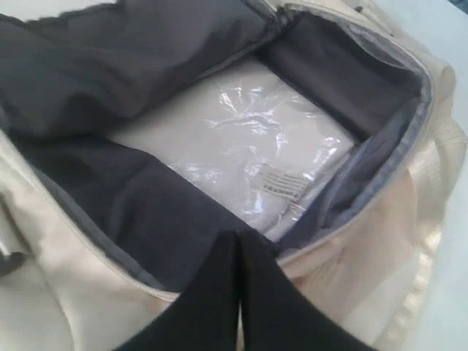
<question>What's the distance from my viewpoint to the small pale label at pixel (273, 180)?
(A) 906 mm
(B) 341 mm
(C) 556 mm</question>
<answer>(B)</answer>
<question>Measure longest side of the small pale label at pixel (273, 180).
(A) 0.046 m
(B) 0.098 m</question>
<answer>(A)</answer>
